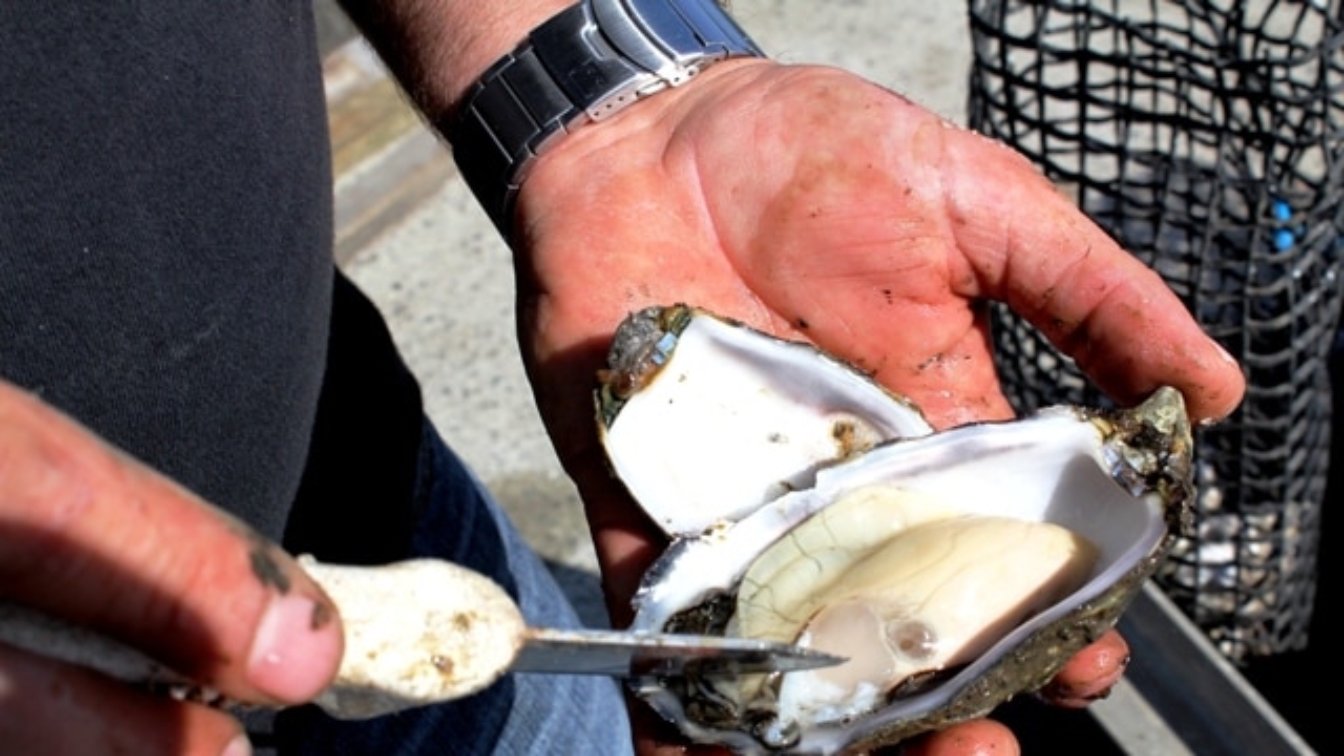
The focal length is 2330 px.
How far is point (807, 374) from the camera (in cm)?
61.3
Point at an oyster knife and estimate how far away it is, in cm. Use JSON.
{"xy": [658, 654], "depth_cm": 49.9}
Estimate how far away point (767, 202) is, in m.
0.643
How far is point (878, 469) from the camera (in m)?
0.601
